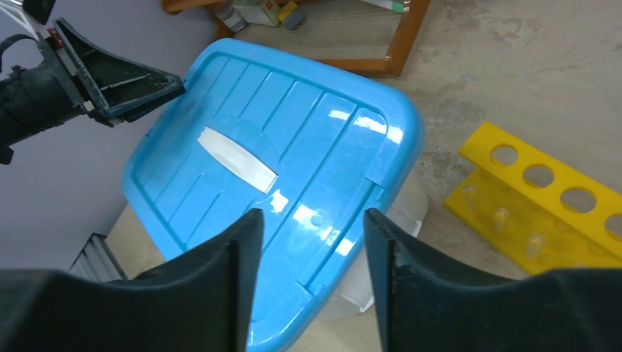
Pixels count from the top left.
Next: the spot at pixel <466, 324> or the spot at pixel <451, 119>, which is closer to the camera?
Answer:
the spot at pixel <466, 324>
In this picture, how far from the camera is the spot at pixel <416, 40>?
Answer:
48.1 centimetres
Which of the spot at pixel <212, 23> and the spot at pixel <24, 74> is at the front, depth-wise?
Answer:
the spot at pixel <24, 74>
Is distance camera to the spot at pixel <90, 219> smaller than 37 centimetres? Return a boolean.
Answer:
false
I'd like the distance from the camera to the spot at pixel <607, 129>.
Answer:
32.1 centimetres
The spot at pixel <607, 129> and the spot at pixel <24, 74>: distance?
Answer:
59.2 centimetres
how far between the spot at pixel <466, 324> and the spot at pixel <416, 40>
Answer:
50.5 centimetres
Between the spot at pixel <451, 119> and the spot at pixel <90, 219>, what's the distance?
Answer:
77.1 centimetres
